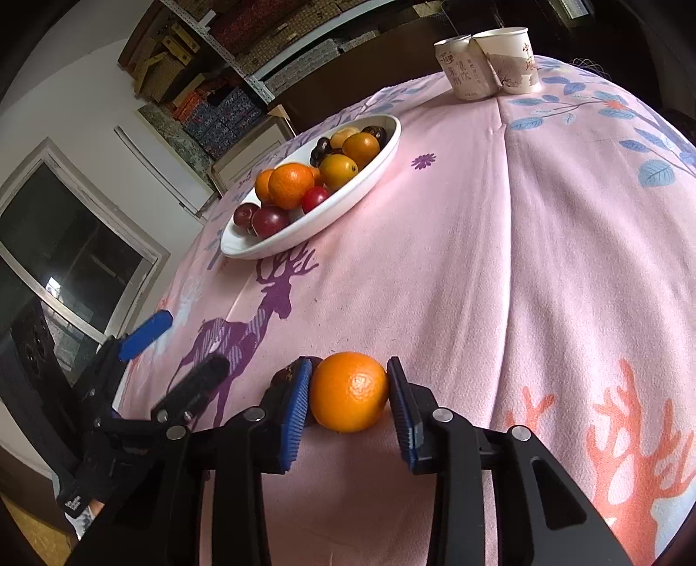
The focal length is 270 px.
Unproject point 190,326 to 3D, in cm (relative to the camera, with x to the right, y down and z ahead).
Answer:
(-21.8, 4.0, 31.8)

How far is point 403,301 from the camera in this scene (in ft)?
0.501

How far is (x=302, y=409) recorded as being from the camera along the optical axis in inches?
3.80

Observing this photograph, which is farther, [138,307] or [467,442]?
[138,307]

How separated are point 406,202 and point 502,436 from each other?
179 millimetres

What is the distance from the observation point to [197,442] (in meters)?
0.068

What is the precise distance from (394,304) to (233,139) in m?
1.610

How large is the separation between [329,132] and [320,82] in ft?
2.902

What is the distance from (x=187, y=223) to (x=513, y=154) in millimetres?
1586

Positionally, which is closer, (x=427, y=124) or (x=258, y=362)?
(x=258, y=362)

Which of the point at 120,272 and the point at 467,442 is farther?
the point at 120,272

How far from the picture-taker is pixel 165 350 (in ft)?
1.081

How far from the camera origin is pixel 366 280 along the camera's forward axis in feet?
0.589

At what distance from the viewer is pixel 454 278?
0.139 m

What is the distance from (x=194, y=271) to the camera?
428mm

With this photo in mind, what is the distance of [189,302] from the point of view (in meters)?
0.367

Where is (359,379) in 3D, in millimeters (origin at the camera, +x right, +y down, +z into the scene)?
(4, 34, 106)

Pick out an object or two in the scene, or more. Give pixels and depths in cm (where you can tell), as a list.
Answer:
- dark brown fruit [287,375]
- pink deer tablecloth [479,261]: 13.4 cm
